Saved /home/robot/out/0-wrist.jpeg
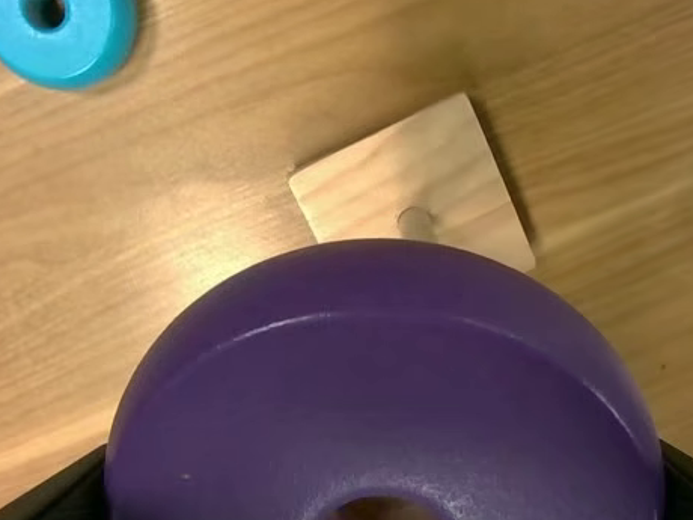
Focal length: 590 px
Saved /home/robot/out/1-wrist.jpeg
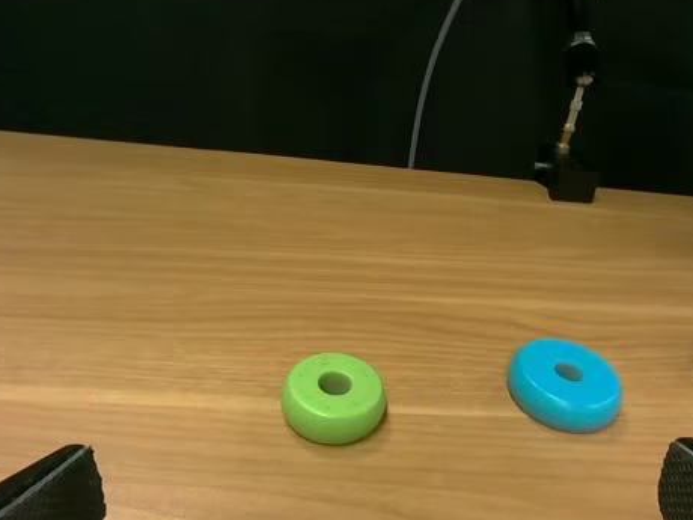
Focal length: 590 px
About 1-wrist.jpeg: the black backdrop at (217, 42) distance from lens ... 65 cm
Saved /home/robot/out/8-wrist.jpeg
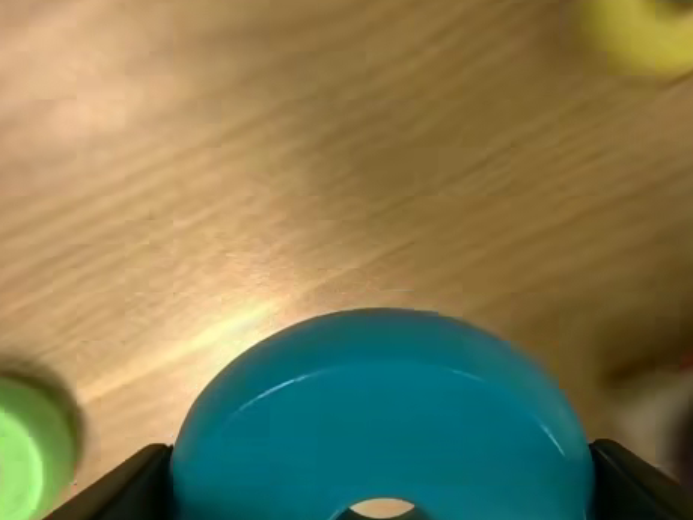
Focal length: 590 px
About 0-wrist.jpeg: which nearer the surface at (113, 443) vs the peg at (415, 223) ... The surface at (113, 443)
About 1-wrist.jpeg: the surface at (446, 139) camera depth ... 71 cm
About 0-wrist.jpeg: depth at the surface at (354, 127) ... 27 cm
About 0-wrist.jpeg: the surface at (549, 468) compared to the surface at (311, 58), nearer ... The surface at (549, 468)
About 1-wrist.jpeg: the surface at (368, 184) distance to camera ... 57 cm
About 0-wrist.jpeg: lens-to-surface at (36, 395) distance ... 31 cm
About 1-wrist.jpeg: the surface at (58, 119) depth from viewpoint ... 69 cm
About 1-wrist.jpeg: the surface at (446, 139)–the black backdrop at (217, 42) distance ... 28 cm
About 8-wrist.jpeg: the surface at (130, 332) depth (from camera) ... 20 cm
